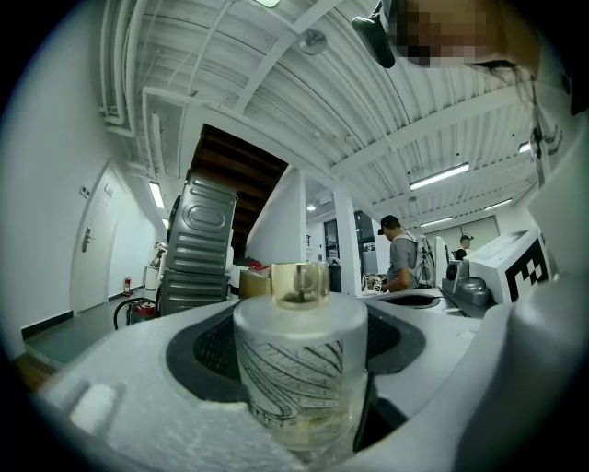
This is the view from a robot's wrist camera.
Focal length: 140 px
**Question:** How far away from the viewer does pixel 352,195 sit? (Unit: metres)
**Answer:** 2.485 metres

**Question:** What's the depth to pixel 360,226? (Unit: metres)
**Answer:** 6.492 metres

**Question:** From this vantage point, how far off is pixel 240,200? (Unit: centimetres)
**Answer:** 213.1 centimetres

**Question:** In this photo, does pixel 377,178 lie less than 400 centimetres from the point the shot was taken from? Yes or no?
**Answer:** Yes

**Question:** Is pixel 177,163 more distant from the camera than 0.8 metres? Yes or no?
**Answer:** Yes

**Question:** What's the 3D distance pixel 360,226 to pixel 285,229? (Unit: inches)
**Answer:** 224.0 inches

